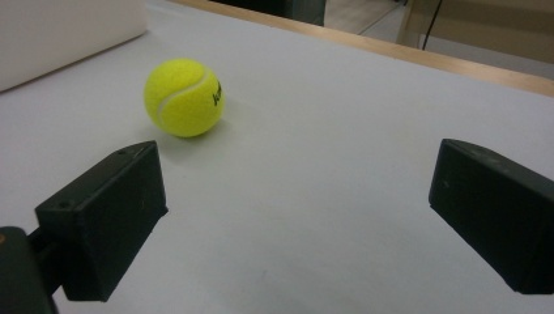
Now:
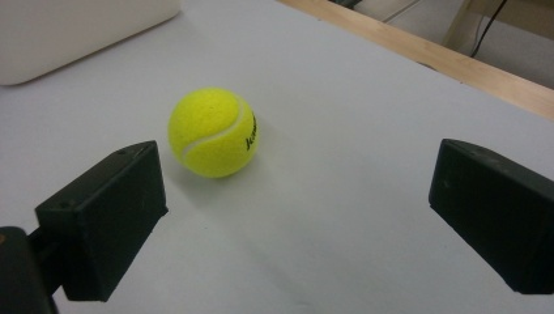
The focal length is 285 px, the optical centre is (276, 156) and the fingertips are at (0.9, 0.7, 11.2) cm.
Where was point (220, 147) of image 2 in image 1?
[190, 99]
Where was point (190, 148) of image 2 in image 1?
[164, 103]
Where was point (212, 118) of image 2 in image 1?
[181, 75]
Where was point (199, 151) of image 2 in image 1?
[172, 104]
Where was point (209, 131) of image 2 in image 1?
[180, 86]
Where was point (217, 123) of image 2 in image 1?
[186, 79]
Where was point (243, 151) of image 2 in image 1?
[211, 105]
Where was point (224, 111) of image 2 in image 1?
[191, 71]
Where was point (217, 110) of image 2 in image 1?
[185, 70]
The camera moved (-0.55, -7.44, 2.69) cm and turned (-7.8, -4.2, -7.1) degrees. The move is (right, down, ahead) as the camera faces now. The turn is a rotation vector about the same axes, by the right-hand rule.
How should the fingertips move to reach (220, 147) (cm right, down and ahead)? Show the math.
Match in image 1: (190, 99)
Lens distortion: small
With the camera's turn undone = (190, 99) rotated by (7.8, 4.2, 7.1) degrees = (220, 50)
Parallax in y = 50 - 147 = -97 px
Pixels from centre = 50 - 156 = -106 px
Depth = (focal length × move down - pixels from centre × move ahead) / parallax = (285 × (-7.44) - (-106) × 2.69) / (-97) = (-2120.4 - (-285.14)) / (-97) = -1835.26 / (-97) = 18.9 cm
Right of the camera = (x - centre x) × depth / focal length = (220 - 276) × 18.9 / 285 = -3.7 cm
Down from the camera = (y - centre y) × depth / focal length = (147 - 156) × 18.9 / 285 = -0.6 cm
From the fingertips = (right, down, depth) - fingertips = (-3.7, -0.6, 18.9) - (0.9, 0.7, 11.2) = (-4.6, -1.3, 7.7) cm
Would the fingertips close on that exact spot? no
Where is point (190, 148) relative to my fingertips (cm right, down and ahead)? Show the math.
Match in image 1: (164, 103)
Lens distortion: small
With the camera's turn undone = (164, 103) rotated by (7.8, 4.2, 7.1) degrees = (194, 51)
Parallax in y = 51 - 148 = -97 px
Pixels from centre = 51 - 156 = -105 px
Depth = (focal length × move down - pixels from centre × move ahead) / parallax = (285 × (-7.44) - (-105) × 2.69) / (-97) = (-2120.4 - (-282.45)) / (-97) = -1837.95 / (-97) = 18.9 cm
Right of the camera = (x - centre x) × depth / focal length = (190 - 276) × 18.9 / 285 = -5.7 cm
Down from the camera = (y - centre y) × depth / focal length = (148 - 156) × 18.9 / 285 = -0.5 cm
From the fingertips = (right, down, depth) - fingertips = (-5.7, -0.5, 18.9) - (0.9, 0.7, 11.2) = (-6.6, -1.2, 7.7) cm
Would the fingertips close on that exact spot? no
